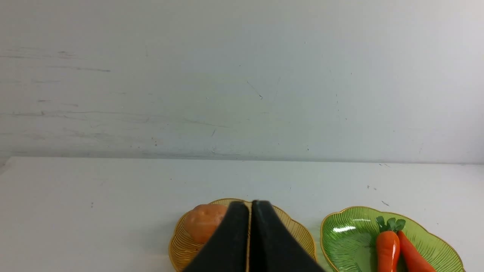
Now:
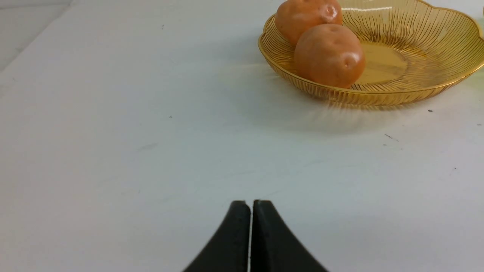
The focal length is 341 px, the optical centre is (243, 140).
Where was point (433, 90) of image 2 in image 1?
out of view
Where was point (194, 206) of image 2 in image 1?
out of view
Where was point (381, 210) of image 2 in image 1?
out of view
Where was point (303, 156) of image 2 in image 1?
out of view
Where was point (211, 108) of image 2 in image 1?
out of view
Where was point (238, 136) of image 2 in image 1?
out of view
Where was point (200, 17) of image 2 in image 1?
[126, 195]
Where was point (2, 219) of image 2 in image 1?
out of view
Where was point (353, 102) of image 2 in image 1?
out of view
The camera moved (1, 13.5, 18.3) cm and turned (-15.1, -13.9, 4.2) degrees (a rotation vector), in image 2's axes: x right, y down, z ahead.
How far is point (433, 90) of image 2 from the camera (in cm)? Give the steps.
In image 1: out of view, so can't triangulate
Depth by eye ≈ 31.4 cm
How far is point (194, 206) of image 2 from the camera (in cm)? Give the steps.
In image 1: out of view, so can't triangulate
Depth by eye ≈ 28.0 cm
